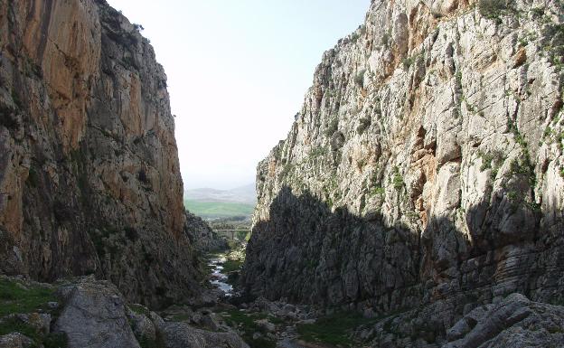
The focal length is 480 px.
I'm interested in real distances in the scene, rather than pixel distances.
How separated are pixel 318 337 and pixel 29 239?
28124mm

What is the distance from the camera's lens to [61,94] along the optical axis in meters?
50.8

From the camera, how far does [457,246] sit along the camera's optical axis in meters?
42.0

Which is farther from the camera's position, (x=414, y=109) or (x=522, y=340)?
(x=414, y=109)

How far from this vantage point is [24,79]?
40562mm

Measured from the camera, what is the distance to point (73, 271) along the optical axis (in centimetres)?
4259

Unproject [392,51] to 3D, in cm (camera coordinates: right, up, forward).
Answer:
(1525, 1680, 6675)

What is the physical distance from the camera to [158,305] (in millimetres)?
57469

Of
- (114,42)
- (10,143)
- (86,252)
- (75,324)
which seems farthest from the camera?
(114,42)

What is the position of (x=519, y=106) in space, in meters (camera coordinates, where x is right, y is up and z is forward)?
(19.53, 5.58, 39.91)

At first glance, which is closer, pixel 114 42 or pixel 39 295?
pixel 39 295

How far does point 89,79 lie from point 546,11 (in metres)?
49.7

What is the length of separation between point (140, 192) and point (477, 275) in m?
44.7

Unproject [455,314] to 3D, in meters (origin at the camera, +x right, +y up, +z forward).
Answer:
(13.51, -10.94, 37.84)

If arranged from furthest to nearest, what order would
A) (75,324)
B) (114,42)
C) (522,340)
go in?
(114,42)
(75,324)
(522,340)

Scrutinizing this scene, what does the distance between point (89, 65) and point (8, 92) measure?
23.3 meters

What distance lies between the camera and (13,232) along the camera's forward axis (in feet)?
106

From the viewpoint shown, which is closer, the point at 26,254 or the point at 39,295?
the point at 39,295

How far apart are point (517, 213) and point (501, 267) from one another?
419 cm

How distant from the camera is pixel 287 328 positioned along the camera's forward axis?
54562 mm

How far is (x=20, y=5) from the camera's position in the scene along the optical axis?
42219 millimetres

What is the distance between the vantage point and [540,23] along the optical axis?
43344 millimetres

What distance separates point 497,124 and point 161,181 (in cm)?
5228
